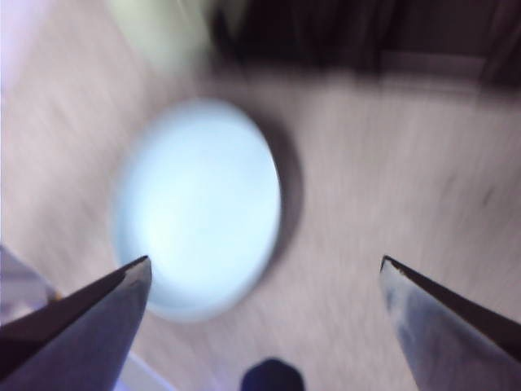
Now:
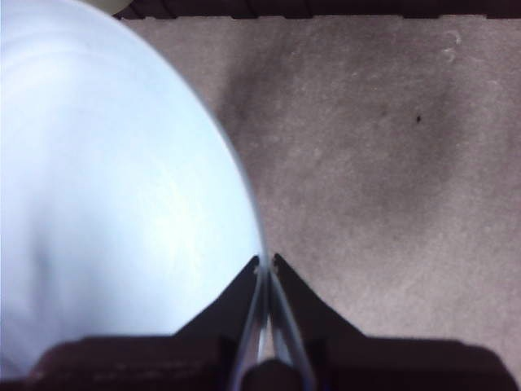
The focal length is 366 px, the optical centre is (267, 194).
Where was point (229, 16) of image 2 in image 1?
[299, 74]
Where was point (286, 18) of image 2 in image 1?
[356, 81]
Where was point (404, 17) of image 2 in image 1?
[479, 94]
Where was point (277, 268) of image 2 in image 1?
on the gripper
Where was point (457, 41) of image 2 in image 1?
out of view
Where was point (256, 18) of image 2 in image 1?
[325, 78]
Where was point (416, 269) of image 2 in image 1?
hidden
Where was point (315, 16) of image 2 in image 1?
[385, 83]
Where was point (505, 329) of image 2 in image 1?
out of view
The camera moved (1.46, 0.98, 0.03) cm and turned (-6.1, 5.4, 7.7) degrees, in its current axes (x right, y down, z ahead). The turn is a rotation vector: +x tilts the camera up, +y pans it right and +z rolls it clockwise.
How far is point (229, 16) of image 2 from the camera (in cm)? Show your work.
In image 1: (299, 74)
Lens distortion: small
Corrected for the turn = (299, 74) rotated by (6.1, -5.4, -7.7) degrees = (245, 28)
Shift in x = 245 − 229 = 16 px
Pixels from centre = 245 − 267 = -22 px
Depth = (focal length × move right − pixels from centre × move ahead) / shift = (366 × 1.46 − (-22) × 0.03) / 16 = (534.36 − (-0.66)) / 16 = 535.02 / 16 = 33.4 cm
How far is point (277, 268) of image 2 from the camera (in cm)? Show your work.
In image 1: it moves with the camera, so can't triangulate
Depth ≈ 11.7 cm
